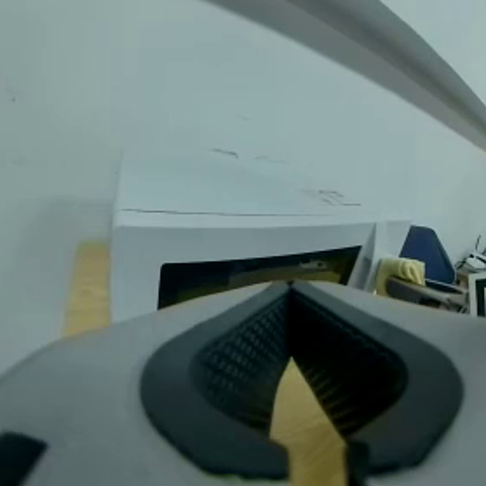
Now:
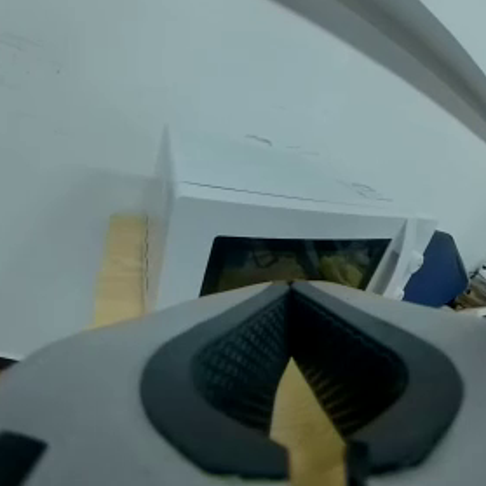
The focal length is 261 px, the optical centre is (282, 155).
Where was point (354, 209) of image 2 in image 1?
[317, 220]
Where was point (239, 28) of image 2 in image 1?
[195, 41]
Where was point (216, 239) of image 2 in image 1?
[164, 267]
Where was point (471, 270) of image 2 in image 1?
[457, 261]
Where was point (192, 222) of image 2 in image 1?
[138, 252]
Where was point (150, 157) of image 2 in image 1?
[114, 180]
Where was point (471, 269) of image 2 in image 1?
[457, 259]
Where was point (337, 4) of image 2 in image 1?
[294, 9]
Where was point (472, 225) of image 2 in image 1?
[453, 216]
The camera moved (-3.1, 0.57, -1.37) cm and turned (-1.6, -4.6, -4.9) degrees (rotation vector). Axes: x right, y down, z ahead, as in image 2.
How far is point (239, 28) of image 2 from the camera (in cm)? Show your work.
Same point in image 1: (195, 41)
Lens distortion: too large to triangulate
Estimated depth: about 58.7 cm
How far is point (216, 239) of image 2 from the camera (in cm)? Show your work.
Same point in image 1: (164, 267)
Lens distortion: too large to triangulate
Estimated depth: about 23.3 cm
